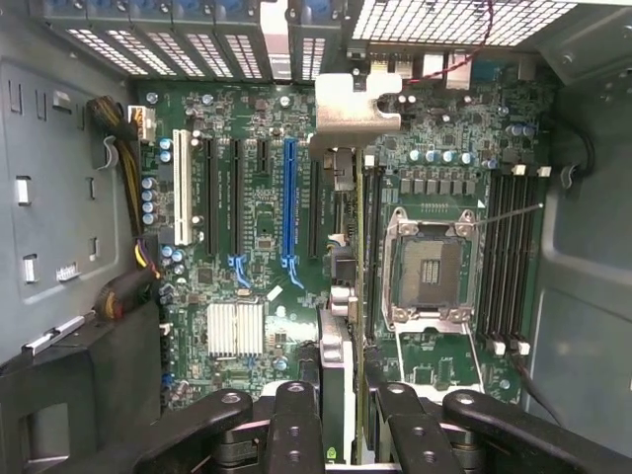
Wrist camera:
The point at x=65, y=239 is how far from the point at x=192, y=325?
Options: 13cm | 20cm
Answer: 13cm
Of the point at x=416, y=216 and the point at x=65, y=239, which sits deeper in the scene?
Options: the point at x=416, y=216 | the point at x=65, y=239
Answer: the point at x=416, y=216
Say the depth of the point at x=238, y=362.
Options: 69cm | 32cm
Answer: 32cm
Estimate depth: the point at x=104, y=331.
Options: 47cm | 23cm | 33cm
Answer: 23cm
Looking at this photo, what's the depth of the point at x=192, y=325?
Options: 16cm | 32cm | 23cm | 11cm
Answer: 32cm
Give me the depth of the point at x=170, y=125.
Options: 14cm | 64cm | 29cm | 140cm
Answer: 29cm
